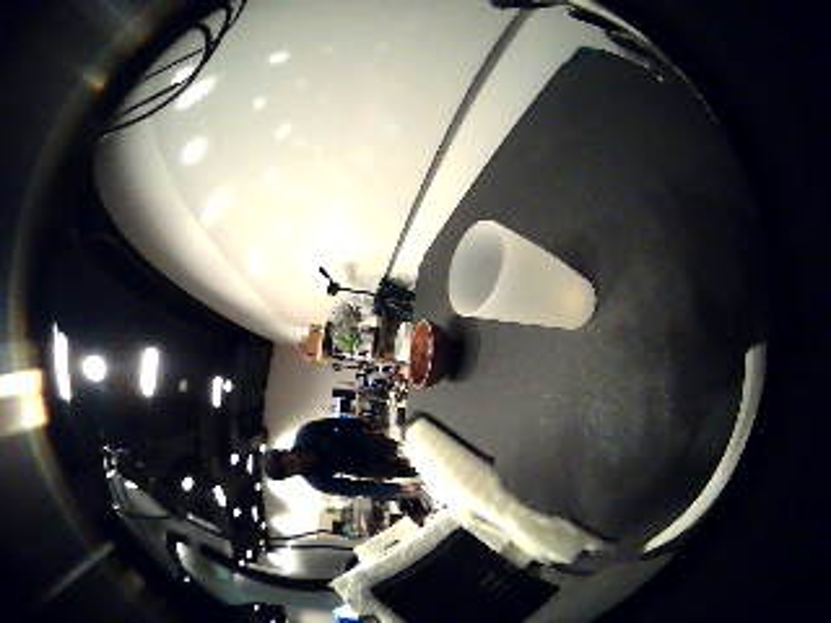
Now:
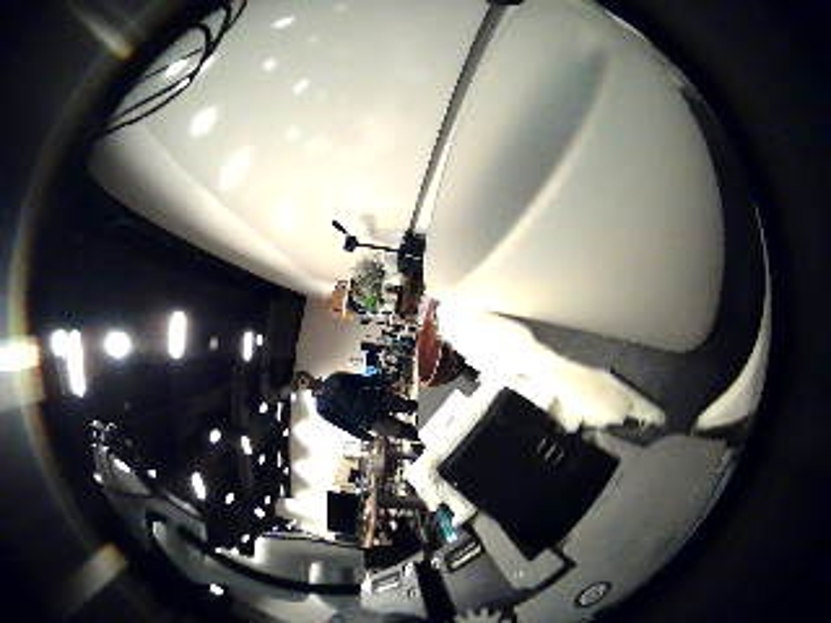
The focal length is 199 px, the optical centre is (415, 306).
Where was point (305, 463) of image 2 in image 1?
[282, 519]
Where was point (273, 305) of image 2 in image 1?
[242, 349]
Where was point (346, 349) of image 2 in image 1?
[317, 396]
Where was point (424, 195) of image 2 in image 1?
[400, 247]
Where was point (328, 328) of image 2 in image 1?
[297, 375]
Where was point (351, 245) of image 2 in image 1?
[334, 289]
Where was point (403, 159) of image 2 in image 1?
[386, 219]
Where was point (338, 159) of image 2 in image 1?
[332, 215]
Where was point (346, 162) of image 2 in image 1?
[338, 217]
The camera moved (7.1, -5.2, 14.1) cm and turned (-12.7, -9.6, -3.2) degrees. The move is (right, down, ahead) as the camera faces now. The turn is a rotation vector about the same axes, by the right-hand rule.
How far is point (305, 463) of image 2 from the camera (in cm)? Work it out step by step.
Same point in image 1: (282, 519)
Lens distortion: too large to triangulate
Estimated depth ≈ 467.2 cm
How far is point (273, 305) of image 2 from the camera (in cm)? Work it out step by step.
Same point in image 1: (242, 349)
Lens distortion: too large to triangulate
Estimated depth ≈ 458.2 cm
